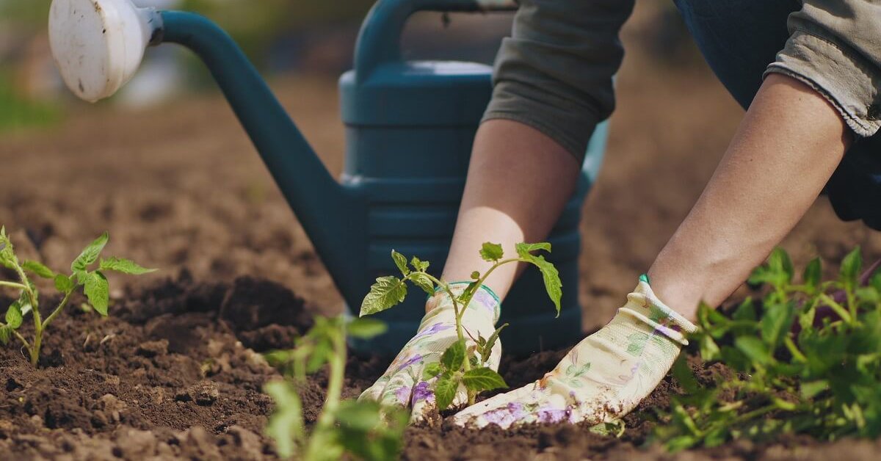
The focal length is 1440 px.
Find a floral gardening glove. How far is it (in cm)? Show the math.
Pixel: (596, 371)
Edges: (459, 424), (690, 321)
Size in pixels = √((690 - 459)² + (424 - 321)²) = 253 px
Actual size ≈ 20.5 cm
Depth = focal length × actual size / size in pixels = 1440 × 20.5 / 253 = 116.7 cm
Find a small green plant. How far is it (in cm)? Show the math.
Pixel: (459, 352)
Edges: (423, 374), (549, 244)
Size in pixels = √((549 - 423)² + (374 - 244)²) = 181 px
Actual size ≈ 14.7 cm
Depth = focal length × actual size / size in pixels = 1440 × 14.7 / 181 = 117.0 cm
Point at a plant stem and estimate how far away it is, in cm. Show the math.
Pixel: (334, 381)
Edges: (326, 427), (341, 327)
Size in pixels = √((341 - 326)² + (427 - 327)²) = 101 px
Actual size ≈ 6.6 cm
Depth = focal length × actual size / size in pixels = 1440 × 6.6 / 101 = 94.1 cm
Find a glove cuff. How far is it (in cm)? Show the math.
Pixel: (476, 304)
Edges: (429, 296), (501, 304)
Size in pixels = √((501 - 429)² + (304 - 296)²) = 72 px
Actual size ≈ 6.4 cm
Depth = focal length × actual size / size in pixels = 1440 × 6.4 / 72 = 128.0 cm
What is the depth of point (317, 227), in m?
1.533
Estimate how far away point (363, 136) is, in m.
1.557
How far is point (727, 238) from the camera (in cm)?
116.5
